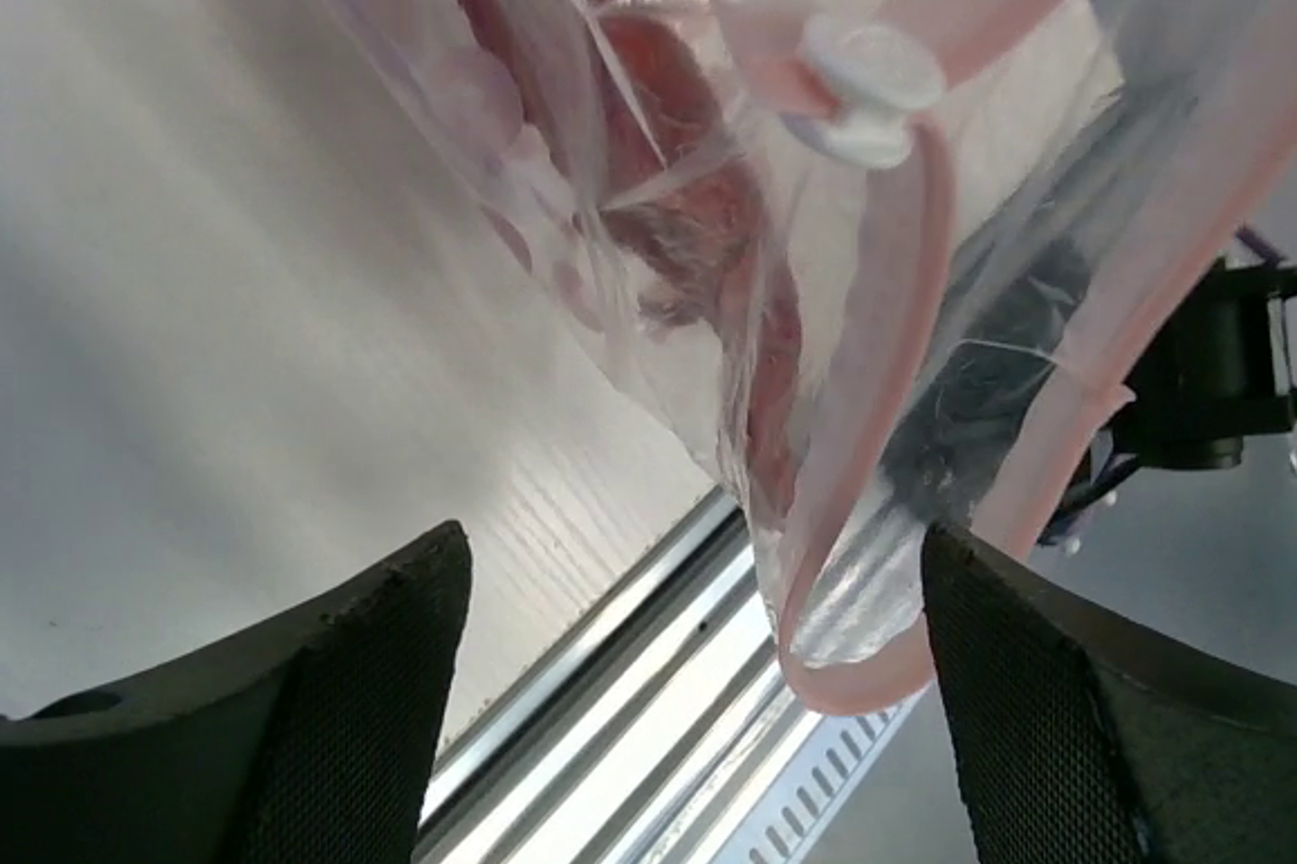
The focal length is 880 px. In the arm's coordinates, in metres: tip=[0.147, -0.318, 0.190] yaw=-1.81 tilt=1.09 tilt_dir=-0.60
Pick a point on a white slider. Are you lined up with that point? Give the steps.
White slider: at (882, 75)
Going straight down, the gripper lands at: (404, 523)
Offset right in the picture ≈ -0.020 m, ignoring height (the point only appears right of the landing spot because of the viewpoint)
Offset up in the picture ≈ 0.047 m
Picture right, in the arm's axes = (cos(yaw), sin(yaw)) = (cos(-1.81), sin(-1.81)) = (-0.237, -0.972)
Picture up, in the arm's axes = (-sin(yaw), cos(yaw)) = (0.972, -0.237)
Move = offset right × picture right + offset up × picture up = -0.020 × (-0.237, -0.972) + 0.047 × (0.972, -0.237) = (0.050, 0.008) m
Goal = tip + move = (0.147, -0.318) + (0.050, 0.008) = (0.197, -0.310) m
Length of the move = √(0.050² + 0.008²) = 0.051 m
Lined up (within 0.02 m)? 0.051 ≥ 0.02, so no
